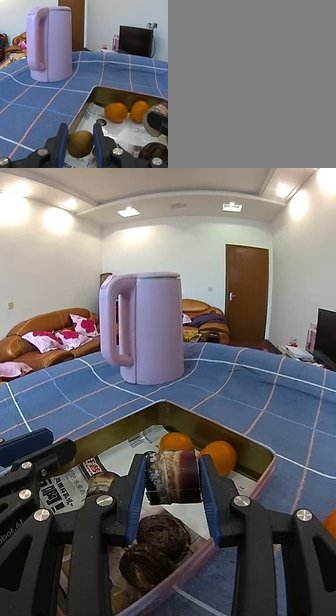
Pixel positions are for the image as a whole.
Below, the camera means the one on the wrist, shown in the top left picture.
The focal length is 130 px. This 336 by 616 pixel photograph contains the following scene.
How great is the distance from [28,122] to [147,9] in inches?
79.14

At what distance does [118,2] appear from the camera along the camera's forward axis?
7.078 feet

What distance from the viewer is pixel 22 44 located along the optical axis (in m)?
2.98

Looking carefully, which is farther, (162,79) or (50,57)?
(162,79)

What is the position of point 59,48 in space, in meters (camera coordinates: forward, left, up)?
(0.338, 0.066, 0.097)

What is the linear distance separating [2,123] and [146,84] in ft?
1.25

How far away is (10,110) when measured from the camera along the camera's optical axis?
22.7 cm

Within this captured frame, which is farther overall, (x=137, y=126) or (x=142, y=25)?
(x=142, y=25)

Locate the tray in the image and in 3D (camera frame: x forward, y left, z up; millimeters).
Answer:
(128, 94), at (230, -82, -19)

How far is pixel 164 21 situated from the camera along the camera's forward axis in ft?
4.13

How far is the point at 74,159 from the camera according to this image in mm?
143

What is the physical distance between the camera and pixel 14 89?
30.2 cm

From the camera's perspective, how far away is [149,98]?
218 mm

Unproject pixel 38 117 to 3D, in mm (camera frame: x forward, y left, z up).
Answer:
(214, 80, -59)

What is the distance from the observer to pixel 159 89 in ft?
1.12

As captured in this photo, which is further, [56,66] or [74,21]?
[74,21]

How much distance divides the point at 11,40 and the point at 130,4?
3.52m

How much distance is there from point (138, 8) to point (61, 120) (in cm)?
212.5
